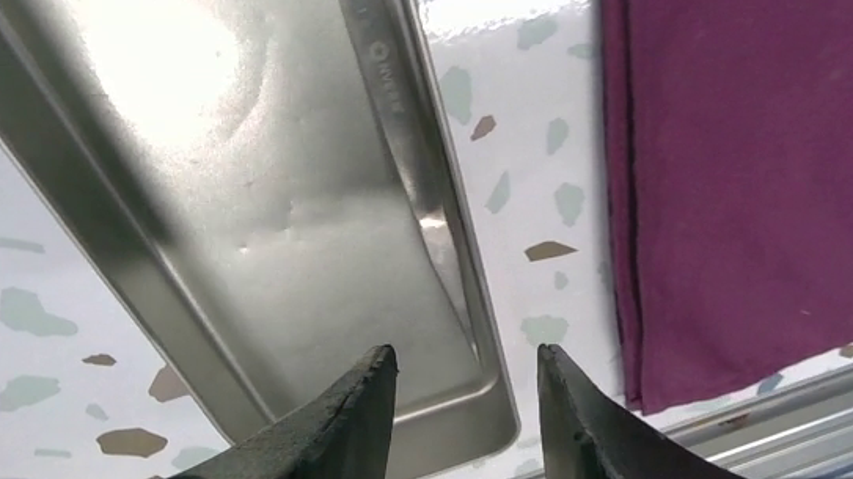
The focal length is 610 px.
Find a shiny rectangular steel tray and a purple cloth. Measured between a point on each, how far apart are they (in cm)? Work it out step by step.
Shiny rectangular steel tray: at (266, 206), depth ≈ 17.5 cm
Purple cloth: at (800, 13), depth ≈ 17.8 cm
Gap across the image ≈ 16.5 cm
Depth gap = 17.8 - 17.5 = 0.3 cm
Straight-line distance = sqrt(gap across the image^2 + depth gap^2) = sqrt(16.5^2 + 0.3^2) = 16.5 cm
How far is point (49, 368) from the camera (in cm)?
18.7
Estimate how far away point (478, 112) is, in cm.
17.5
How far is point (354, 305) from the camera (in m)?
0.203
